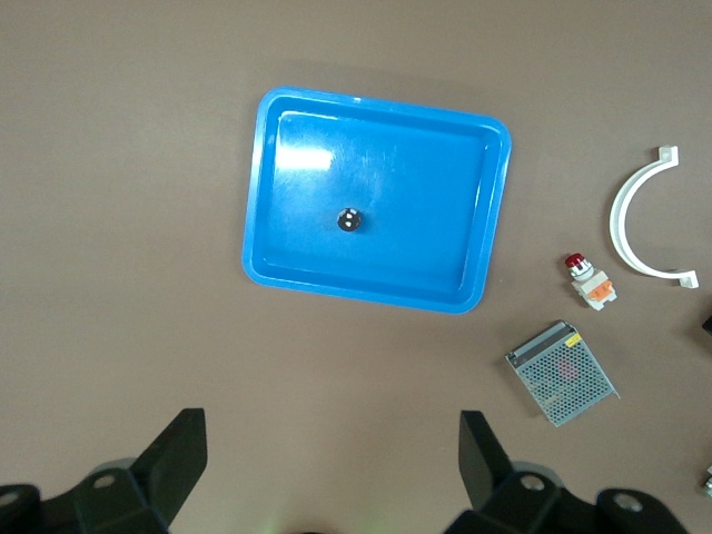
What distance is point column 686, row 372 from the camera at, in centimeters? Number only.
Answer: 63.7
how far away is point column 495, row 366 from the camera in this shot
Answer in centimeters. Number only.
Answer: 63.9
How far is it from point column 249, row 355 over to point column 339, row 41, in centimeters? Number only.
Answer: 45.7
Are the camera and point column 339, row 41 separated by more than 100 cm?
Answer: no
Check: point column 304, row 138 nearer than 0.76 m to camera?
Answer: yes
